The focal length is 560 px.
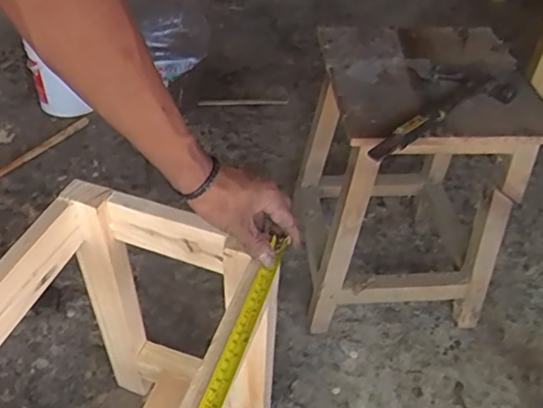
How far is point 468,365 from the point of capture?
104.2 cm

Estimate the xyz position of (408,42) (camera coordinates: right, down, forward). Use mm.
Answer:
(238, -281, 982)

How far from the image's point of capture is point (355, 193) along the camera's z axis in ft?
2.770

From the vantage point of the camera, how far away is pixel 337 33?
0.907 m

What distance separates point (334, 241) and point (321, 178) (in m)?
0.260

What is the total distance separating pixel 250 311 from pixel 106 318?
0.346m

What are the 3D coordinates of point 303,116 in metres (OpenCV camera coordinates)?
(0.084, -0.227, 1.467)

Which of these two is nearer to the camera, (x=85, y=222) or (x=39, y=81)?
(x=85, y=222)

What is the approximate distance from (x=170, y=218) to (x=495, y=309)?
79.2cm

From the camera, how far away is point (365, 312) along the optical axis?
3.619ft

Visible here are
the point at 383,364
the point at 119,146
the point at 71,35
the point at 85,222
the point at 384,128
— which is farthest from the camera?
the point at 119,146

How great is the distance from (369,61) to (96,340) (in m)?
0.676

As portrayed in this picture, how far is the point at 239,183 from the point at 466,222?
0.867 meters

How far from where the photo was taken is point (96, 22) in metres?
0.381

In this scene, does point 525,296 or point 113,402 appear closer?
point 113,402

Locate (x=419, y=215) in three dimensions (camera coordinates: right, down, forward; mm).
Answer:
(325, 25, 1250)

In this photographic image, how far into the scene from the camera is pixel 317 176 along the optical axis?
1.140m

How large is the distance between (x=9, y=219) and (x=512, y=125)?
1001mm

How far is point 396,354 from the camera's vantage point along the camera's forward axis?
1038 mm

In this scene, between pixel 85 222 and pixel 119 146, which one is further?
pixel 119 146

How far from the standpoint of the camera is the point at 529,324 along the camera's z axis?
1128 mm

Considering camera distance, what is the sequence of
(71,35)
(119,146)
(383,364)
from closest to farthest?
(71,35), (383,364), (119,146)

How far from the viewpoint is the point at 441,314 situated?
1115 millimetres
